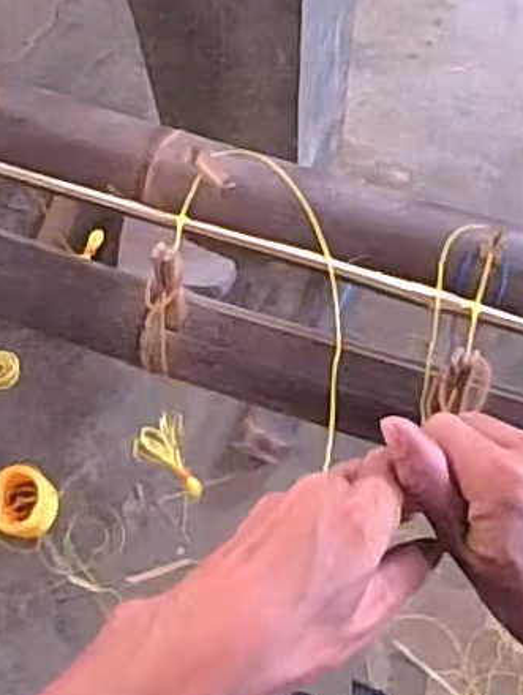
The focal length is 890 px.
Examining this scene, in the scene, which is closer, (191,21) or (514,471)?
(514,471)

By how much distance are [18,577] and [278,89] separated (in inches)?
34.43

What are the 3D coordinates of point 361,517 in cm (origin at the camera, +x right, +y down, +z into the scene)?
(3.9, 6.6, 35.4)

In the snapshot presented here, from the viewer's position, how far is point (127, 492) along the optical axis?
144.4 centimetres

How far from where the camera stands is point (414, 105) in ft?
5.28

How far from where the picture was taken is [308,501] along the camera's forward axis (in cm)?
36.9

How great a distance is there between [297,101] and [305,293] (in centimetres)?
47.8

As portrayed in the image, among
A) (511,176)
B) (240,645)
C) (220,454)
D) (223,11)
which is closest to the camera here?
(240,645)

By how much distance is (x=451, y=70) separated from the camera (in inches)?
63.49

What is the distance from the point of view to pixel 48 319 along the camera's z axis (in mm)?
602

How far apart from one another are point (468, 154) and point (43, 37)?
2.747 ft

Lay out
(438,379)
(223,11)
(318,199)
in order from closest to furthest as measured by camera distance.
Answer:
(438,379)
(318,199)
(223,11)

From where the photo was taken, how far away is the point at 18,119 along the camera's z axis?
0.61 m

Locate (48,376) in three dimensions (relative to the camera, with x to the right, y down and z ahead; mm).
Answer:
(-346, 46, 1456)

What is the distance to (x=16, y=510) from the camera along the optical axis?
1.37 m

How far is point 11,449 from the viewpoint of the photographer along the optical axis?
1.44 m

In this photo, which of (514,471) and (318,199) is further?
(318,199)

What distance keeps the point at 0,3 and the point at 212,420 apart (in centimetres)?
94.2

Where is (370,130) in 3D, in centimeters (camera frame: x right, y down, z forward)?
(20.1, -40.0, 159.9)

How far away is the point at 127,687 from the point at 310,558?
3.17 inches

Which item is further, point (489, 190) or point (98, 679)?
point (489, 190)

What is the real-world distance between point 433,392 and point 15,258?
0.948 feet

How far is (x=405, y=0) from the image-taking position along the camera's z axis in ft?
5.43
